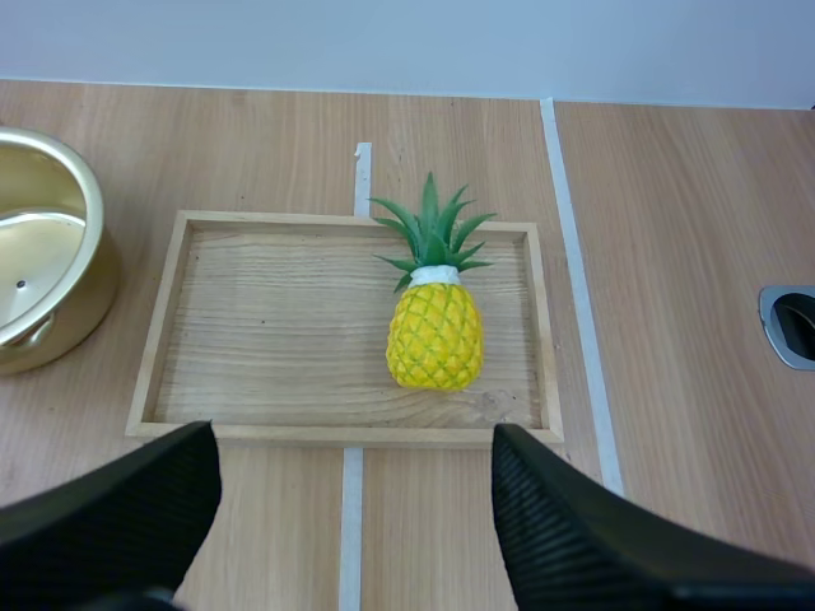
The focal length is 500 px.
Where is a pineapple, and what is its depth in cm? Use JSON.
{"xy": [437, 334], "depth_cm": 28.0}
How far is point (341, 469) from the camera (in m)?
0.31
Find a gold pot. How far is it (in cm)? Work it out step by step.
Location: (57, 253)
Edge pixels: (59, 143), (59, 355)
Span in the image = 355 - 143 = 212 px
True span ≈ 13.5 cm
Depth = focal length · true span / span in the image = 500 · 13.5 / 212 = 31.8 cm
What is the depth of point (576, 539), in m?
0.07
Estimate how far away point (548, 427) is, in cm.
30.6
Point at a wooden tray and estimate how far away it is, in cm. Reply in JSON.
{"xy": [268, 336], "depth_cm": 33.5}
